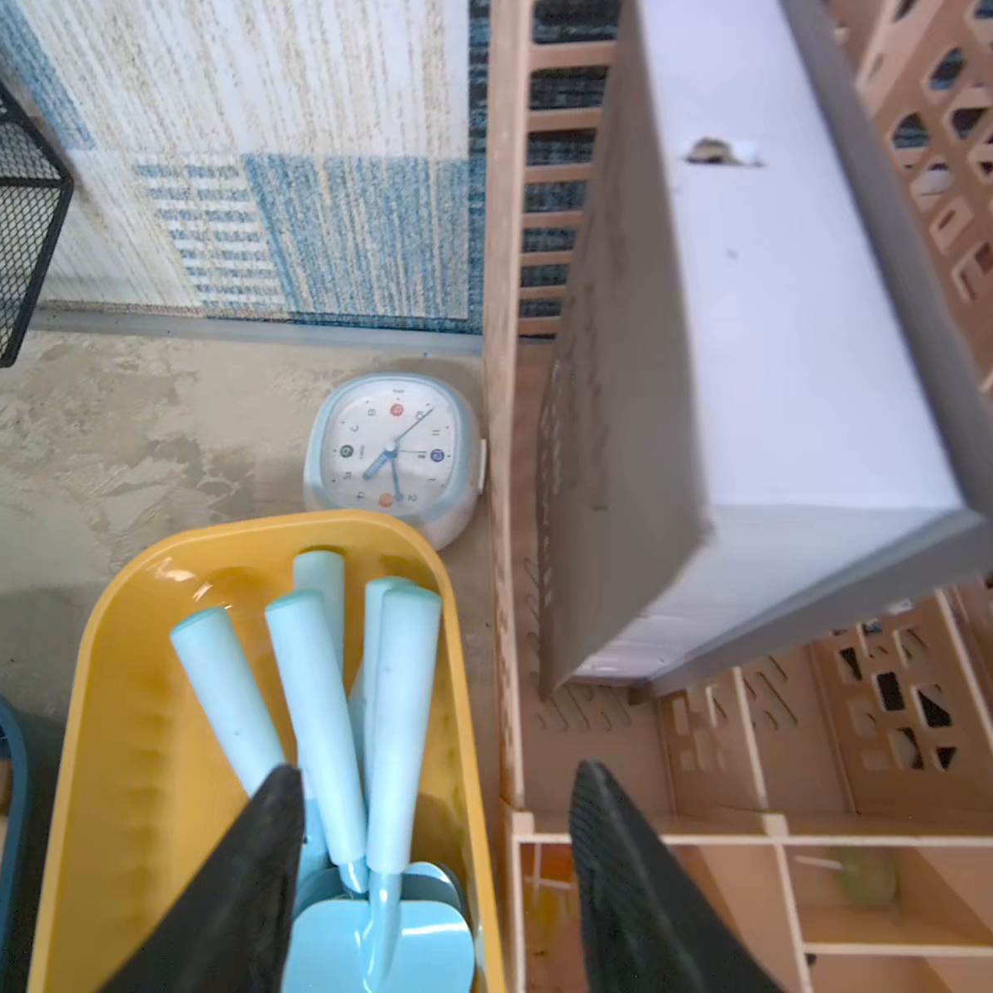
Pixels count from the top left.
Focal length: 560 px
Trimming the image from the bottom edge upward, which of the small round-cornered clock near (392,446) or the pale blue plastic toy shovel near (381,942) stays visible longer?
the small round-cornered clock
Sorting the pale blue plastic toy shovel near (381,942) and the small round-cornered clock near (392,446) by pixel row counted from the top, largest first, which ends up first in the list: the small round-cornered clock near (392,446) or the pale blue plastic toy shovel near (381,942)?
the pale blue plastic toy shovel
